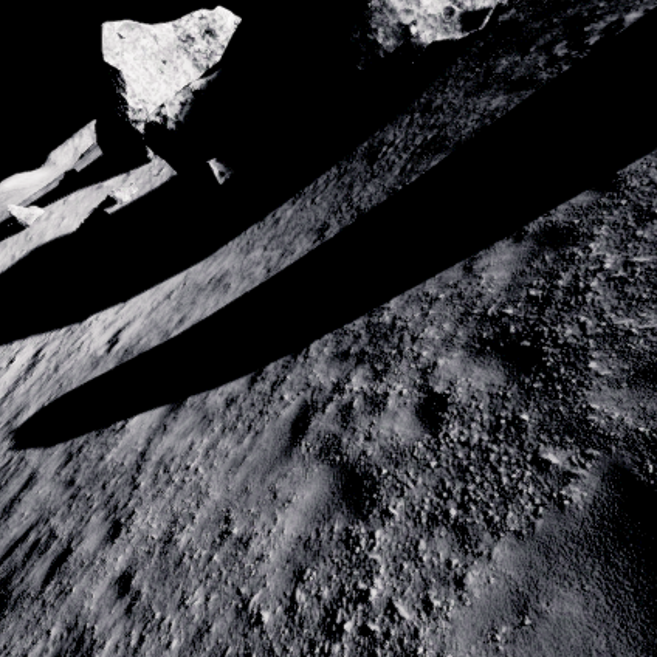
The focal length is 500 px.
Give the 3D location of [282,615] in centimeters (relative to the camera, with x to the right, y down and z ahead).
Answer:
(-39, 242, 396)

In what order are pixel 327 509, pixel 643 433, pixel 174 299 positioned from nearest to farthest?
pixel 643 433 < pixel 327 509 < pixel 174 299

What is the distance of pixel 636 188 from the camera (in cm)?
636

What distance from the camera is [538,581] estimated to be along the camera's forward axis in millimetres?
3097

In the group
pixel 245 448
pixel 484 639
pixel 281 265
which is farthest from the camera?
pixel 281 265

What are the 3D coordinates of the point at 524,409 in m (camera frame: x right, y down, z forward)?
(1.73, 0.74, 4.47)

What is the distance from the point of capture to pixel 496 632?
9.72 ft

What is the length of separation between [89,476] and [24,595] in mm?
2494

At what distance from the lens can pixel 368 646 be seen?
333 centimetres

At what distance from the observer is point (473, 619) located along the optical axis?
311 centimetres

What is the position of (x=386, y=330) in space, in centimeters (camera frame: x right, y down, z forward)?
(81, 6, 716)

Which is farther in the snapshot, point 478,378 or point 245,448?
point 245,448

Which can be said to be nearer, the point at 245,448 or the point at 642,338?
the point at 642,338

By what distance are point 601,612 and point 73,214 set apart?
116 feet

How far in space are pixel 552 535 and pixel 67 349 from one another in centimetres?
1800

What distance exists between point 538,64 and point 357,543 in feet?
41.1

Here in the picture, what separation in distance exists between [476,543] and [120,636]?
12.6 feet

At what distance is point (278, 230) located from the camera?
16.0 meters

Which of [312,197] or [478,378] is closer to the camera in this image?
[478,378]

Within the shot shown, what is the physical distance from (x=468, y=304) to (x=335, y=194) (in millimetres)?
9558

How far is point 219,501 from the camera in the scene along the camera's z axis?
19.4ft

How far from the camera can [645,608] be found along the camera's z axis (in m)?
2.66

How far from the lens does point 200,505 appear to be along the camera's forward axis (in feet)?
19.9
